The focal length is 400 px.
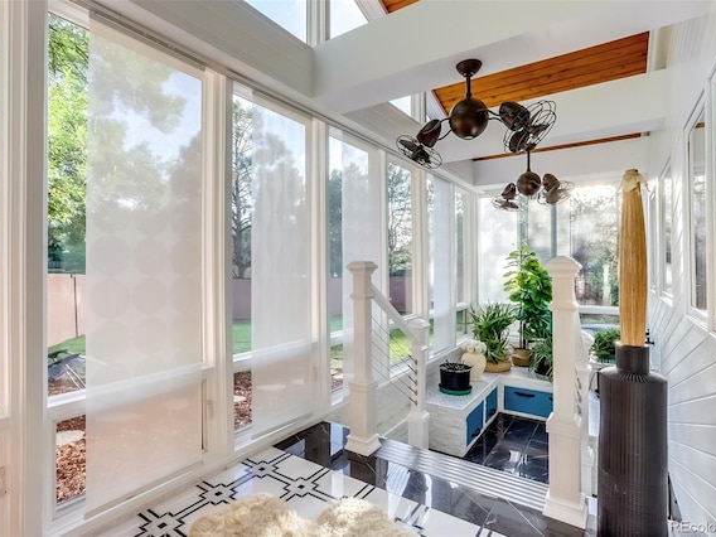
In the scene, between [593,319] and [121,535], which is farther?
[593,319]

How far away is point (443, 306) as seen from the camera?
4.83 metres

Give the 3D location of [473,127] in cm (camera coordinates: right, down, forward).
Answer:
(60, -74, 210)

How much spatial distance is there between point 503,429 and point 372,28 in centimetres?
401

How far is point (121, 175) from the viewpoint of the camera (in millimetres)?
1745

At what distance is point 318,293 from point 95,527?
176 centimetres

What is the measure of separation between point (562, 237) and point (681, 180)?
3.18 m

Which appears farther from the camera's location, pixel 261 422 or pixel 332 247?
pixel 332 247

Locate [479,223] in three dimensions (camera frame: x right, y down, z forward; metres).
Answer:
(1.87, -0.69, 6.16)

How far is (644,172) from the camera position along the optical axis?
4794mm

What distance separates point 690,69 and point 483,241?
4016 millimetres

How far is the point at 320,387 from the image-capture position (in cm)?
291

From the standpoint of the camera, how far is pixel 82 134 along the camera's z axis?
1.70 metres

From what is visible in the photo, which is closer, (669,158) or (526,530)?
(526,530)

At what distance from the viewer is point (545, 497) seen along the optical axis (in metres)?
1.92

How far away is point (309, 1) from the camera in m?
2.87

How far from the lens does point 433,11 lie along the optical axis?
2183mm

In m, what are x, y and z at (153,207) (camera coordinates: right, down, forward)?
(-0.98, -0.29, 1.86)

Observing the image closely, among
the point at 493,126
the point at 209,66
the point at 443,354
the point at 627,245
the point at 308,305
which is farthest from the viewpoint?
the point at 443,354

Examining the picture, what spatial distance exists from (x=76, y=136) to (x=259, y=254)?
42.4 inches

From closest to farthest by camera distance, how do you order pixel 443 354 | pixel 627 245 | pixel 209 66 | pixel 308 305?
1. pixel 627 245
2. pixel 209 66
3. pixel 308 305
4. pixel 443 354

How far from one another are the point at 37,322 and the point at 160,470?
35.9 inches

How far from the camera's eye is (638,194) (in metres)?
1.54
